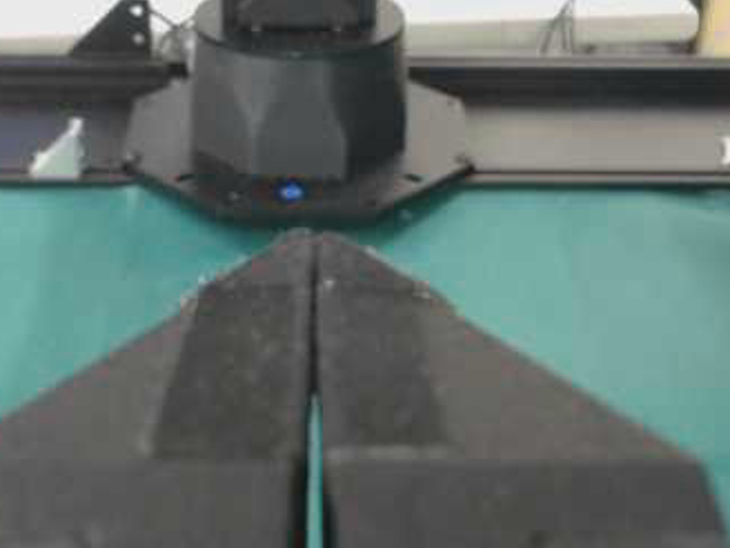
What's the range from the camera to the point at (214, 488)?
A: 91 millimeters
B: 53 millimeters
A: 91 millimeters
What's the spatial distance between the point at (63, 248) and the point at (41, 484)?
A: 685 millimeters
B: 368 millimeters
A: 685 millimeters
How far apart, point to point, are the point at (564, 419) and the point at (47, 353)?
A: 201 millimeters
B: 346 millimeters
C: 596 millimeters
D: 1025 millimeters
C: 596 millimeters
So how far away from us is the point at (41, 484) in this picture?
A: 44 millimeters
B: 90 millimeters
B: 90 millimeters
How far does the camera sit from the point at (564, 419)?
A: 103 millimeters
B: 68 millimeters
A: 103 millimeters
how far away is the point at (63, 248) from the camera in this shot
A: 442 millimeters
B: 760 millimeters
B: 760 millimeters
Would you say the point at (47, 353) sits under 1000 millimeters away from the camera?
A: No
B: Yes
B: Yes
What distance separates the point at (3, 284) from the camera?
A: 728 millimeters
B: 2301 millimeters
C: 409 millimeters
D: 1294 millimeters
A: 728 millimeters
